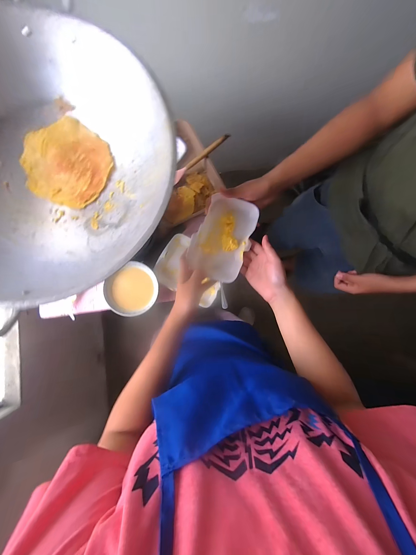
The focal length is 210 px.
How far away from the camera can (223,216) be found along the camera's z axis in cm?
46.0

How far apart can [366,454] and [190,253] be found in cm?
38.1

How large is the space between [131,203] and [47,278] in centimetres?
19.5

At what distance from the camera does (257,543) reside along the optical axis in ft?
0.49

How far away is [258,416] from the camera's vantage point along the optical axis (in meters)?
0.21

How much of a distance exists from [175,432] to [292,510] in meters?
0.12

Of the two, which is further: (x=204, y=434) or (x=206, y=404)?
(x=206, y=404)

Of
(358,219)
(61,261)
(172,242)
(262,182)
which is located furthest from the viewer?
(172,242)

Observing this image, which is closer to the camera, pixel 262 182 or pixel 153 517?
pixel 153 517

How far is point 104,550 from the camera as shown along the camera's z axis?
0.517 feet

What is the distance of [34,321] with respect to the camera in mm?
778

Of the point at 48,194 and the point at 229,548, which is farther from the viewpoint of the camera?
the point at 48,194

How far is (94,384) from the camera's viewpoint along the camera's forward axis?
1.14 m

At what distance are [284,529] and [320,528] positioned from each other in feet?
0.08

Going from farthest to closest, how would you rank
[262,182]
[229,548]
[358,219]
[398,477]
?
[358,219] → [262,182] → [398,477] → [229,548]

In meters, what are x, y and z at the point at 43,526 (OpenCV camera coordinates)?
(-0.150, 0.228, 0.194)

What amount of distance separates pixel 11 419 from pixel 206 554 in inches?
32.22

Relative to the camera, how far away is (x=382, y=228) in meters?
0.47

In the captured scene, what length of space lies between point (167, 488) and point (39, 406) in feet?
2.83

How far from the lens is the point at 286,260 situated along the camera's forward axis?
4.386ft

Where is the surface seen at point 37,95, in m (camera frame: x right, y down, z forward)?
(-0.316, -0.337, 0.393)

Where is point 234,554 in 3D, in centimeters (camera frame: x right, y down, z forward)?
(1.8, 18.8, 14.4)

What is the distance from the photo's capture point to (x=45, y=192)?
415mm
